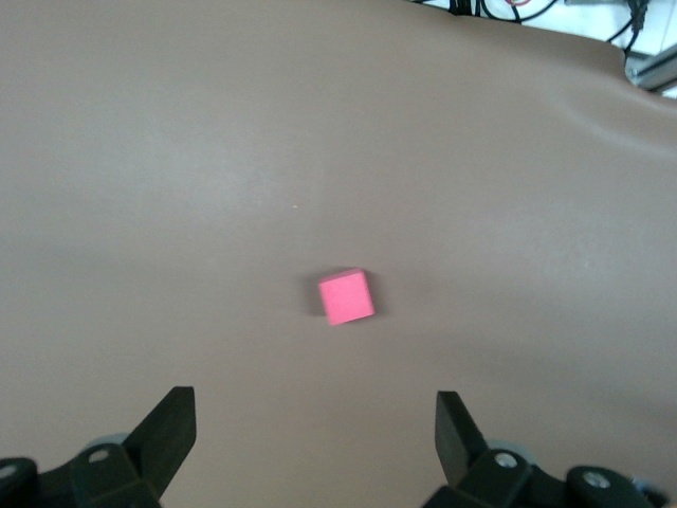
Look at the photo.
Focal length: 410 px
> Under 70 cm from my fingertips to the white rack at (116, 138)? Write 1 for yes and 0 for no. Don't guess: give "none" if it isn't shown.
none
